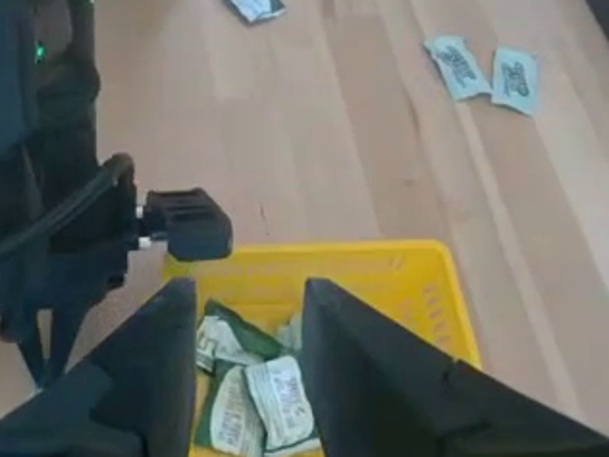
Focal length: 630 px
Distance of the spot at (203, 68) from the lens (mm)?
~444 mm

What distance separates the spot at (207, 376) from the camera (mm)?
~338 mm

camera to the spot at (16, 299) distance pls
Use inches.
~9.1 in

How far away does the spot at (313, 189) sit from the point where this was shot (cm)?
~41.8 cm

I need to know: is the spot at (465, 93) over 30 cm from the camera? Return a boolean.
True

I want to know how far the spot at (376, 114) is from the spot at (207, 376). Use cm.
~23.0 cm

